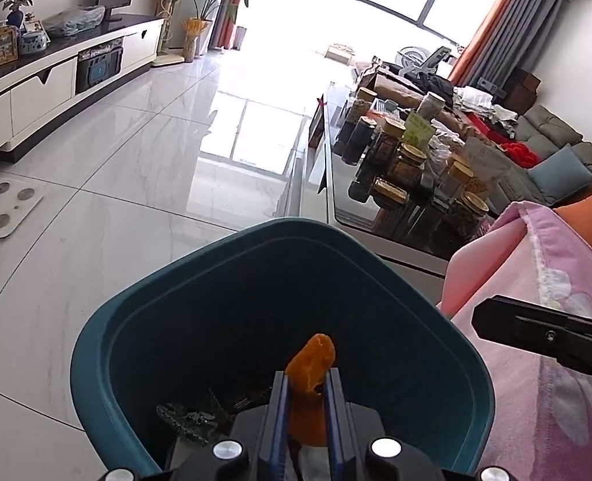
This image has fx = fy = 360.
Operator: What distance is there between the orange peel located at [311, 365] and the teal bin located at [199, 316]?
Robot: Roughly 0.125 metres.
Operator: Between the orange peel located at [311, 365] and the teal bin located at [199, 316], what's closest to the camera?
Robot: The orange peel.
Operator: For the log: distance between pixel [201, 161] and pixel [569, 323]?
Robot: Roughly 1.572 metres.
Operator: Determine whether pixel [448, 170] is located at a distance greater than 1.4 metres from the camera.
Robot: Nope.
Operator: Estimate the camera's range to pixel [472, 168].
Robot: Roughly 0.997 metres.
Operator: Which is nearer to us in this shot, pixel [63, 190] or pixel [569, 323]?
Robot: Pixel [569, 323].
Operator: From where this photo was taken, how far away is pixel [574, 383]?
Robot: Roughly 0.140 metres.
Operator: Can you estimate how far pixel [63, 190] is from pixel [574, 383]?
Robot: Roughly 1.428 metres.
